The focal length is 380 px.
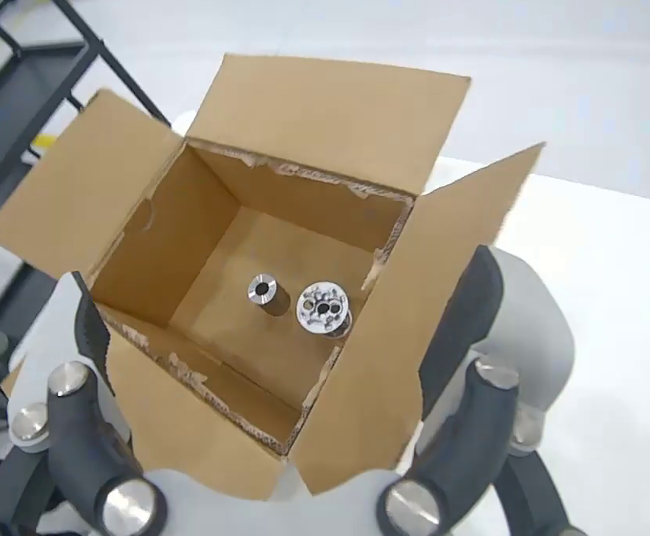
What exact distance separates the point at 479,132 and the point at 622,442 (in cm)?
107.8

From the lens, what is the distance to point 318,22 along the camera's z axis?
170.4 centimetres

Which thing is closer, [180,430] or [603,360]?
[180,430]

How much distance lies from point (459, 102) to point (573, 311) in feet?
0.796

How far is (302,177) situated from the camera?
1.279ft

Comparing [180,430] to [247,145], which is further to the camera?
[247,145]

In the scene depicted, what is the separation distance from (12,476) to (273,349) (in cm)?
41.1

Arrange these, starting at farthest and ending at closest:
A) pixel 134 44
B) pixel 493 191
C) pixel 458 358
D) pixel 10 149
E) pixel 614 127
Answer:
pixel 134 44 > pixel 614 127 > pixel 10 149 > pixel 493 191 > pixel 458 358

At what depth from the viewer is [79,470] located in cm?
6.3

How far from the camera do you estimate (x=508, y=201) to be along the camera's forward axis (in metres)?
0.209

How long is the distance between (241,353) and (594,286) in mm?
399

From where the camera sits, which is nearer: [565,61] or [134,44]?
[565,61]

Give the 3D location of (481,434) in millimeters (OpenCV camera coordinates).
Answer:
(26, 28, 69)

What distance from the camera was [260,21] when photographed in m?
1.841

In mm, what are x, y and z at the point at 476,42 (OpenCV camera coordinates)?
(568, -832, 1377)

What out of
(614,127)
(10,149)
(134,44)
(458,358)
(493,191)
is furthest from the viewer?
(134,44)

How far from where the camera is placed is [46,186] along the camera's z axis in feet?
1.301

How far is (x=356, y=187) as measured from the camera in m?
0.352

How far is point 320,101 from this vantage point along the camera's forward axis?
1.261 feet

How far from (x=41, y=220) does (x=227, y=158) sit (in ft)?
0.717

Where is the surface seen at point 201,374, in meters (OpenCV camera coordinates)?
(-0.121, 0.106, 0.372)

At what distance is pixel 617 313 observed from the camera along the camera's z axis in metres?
0.396

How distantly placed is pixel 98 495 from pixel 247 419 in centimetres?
26.6
